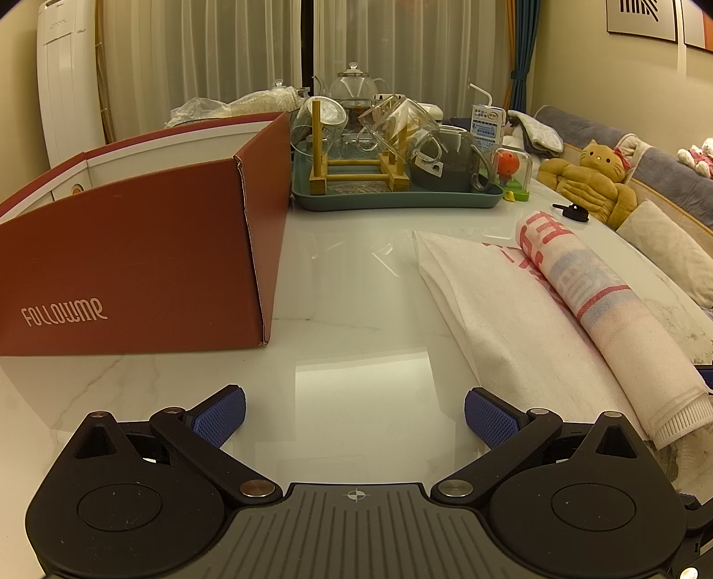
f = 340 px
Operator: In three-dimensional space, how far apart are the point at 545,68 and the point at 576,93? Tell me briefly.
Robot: About 28.3 cm.
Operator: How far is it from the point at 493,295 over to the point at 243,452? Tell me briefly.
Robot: Estimated: 18.1 cm.
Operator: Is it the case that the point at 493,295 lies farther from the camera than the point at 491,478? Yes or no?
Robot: yes
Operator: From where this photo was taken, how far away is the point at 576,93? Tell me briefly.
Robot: Roughly 131.8 cm from the viewpoint.
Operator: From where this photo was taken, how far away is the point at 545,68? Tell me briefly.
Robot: Estimated at 144.8 cm.
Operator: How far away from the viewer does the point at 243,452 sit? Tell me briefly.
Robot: Somewhere near 12.9 cm.
